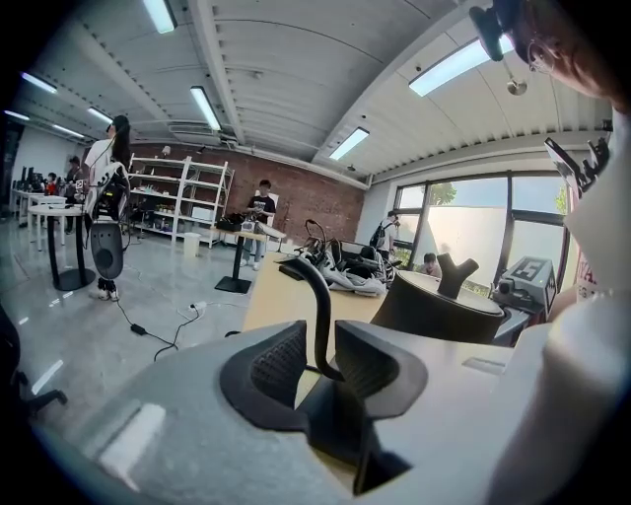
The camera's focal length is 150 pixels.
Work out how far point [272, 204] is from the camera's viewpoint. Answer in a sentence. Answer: That's 8.3ft.
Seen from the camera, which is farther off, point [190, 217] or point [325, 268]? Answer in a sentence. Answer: Point [190, 217] is further.
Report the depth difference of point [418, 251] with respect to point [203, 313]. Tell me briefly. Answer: Looks like 5.6ft.
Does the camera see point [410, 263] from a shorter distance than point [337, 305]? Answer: no
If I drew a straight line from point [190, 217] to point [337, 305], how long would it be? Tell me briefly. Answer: Around 12.5ft, point to point.
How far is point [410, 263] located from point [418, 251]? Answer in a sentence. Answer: That's roughly 1.0ft.
